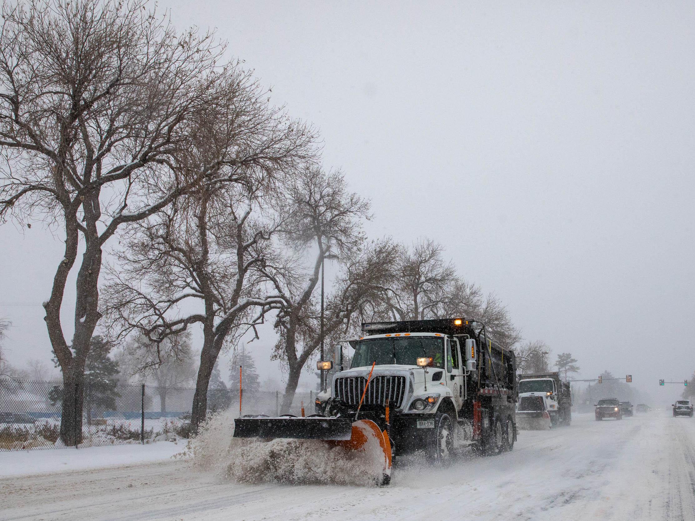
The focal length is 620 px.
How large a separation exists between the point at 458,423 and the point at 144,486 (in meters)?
6.02

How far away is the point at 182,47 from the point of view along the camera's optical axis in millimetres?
14365

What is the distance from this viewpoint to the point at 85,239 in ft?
55.6

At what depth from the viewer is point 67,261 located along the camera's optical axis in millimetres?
15791

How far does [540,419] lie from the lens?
2901cm

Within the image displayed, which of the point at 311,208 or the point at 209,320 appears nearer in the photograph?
the point at 209,320

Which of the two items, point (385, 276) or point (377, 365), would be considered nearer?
point (377, 365)

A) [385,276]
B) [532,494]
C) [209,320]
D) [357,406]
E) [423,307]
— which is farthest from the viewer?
[423,307]

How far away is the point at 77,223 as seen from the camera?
16408 mm

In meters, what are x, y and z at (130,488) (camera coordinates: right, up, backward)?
(-3.16, -3.32, -8.89)

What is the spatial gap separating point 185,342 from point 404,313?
1160 cm

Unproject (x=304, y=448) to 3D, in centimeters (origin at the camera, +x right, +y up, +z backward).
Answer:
(-67, -289, -947)

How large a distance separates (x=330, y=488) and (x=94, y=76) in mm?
10569

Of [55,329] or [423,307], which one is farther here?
[423,307]

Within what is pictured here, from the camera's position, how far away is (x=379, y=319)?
30349 millimetres

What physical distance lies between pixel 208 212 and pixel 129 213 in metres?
4.92

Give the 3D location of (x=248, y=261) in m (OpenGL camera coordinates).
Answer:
(-3.87, -0.05, -23.98)

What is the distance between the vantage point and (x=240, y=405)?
32.4 feet

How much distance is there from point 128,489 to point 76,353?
887cm

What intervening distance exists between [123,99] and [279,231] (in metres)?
11.7

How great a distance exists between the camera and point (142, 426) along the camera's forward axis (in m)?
18.3

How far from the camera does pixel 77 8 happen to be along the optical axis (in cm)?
1395

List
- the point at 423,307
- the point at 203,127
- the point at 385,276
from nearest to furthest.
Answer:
the point at 203,127, the point at 385,276, the point at 423,307
